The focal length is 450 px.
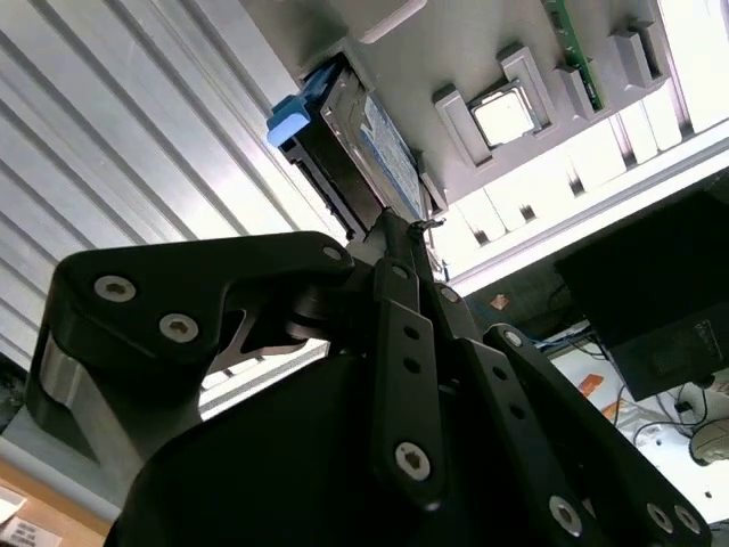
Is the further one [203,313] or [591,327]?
[591,327]

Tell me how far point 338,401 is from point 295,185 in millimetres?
285

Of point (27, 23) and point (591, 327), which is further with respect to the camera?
point (591, 327)

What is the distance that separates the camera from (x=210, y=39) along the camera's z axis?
292mm

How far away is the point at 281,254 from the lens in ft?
0.340

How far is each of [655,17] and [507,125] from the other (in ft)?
0.340

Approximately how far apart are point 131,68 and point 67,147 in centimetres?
8.3

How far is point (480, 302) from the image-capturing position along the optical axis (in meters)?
1.384

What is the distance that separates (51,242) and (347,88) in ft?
0.990

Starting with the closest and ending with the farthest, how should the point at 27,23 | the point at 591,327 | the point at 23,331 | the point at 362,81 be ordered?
the point at 362,81, the point at 27,23, the point at 23,331, the point at 591,327

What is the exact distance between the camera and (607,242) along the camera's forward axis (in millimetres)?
1222

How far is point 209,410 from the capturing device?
1.583ft

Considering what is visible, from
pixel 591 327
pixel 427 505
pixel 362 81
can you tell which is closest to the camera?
pixel 427 505

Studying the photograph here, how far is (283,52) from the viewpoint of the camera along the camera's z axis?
29.1 centimetres

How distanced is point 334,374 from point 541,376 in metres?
0.051

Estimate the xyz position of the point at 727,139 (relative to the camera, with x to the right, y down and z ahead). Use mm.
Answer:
(258, -93, 316)

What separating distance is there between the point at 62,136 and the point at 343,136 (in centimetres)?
26.8

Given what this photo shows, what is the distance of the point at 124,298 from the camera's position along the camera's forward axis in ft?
0.247

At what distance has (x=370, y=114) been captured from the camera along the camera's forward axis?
0.798 ft

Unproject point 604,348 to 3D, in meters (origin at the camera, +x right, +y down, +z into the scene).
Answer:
(0.558, 0.179, 1.036)

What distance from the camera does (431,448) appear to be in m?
0.069

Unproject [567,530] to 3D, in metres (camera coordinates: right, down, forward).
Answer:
(0.029, 0.037, 0.063)

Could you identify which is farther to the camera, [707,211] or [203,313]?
[707,211]
